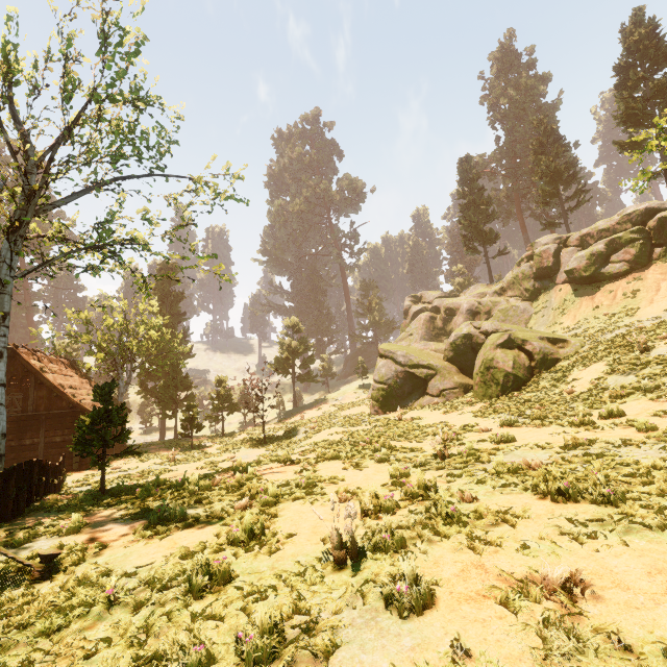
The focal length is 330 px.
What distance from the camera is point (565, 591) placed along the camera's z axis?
3.27 metres

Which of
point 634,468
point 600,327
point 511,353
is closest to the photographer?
point 634,468

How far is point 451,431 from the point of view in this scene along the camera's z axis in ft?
42.9

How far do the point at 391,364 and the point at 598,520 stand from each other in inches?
758

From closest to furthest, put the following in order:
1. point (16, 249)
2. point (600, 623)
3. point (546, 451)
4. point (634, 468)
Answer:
point (600, 623) → point (634, 468) → point (546, 451) → point (16, 249)

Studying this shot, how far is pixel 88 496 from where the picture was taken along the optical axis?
9.98 m

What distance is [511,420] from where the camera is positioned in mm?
11695

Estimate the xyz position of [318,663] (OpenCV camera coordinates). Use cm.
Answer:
(-13, 278, 281)

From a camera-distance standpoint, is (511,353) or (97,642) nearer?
(97,642)

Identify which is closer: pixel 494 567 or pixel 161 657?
pixel 161 657

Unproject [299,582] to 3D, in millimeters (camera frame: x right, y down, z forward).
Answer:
(-409, 3005, 4031)

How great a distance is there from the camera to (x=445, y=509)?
537 centimetres

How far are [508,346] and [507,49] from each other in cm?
6085

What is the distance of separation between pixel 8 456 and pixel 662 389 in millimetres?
31522

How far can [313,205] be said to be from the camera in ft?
227

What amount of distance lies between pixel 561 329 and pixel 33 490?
28.5m

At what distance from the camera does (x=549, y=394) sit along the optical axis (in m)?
14.8

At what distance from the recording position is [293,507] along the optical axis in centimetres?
691

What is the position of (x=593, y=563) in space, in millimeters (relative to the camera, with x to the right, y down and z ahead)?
(2852, 2521, 3658)

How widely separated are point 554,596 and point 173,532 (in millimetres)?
5960

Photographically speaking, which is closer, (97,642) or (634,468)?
(97,642)

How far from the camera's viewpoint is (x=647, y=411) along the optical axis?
9539 mm

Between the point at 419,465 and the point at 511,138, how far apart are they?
59.4m
